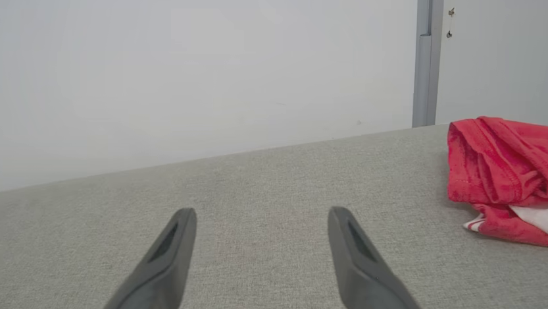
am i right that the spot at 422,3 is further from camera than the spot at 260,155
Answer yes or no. yes
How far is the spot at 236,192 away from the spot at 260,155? approximately 100 millimetres
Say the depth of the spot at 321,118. approximately 656 millimetres
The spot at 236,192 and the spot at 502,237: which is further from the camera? the spot at 236,192
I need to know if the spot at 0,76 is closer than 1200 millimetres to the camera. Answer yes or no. yes
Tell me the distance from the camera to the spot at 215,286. approximately 257 millimetres
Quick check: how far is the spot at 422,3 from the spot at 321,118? approximately 288 millimetres
